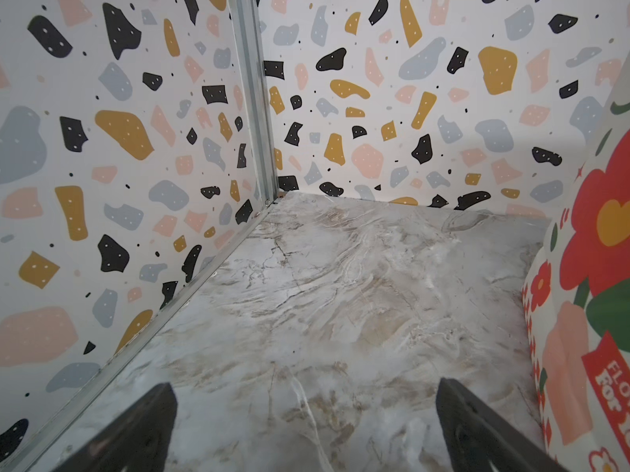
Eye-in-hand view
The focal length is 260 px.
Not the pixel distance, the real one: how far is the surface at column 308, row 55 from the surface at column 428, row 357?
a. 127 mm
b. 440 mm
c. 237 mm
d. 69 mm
b
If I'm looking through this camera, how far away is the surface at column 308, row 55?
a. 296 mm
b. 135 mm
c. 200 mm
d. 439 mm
d
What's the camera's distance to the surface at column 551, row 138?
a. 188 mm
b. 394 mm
b
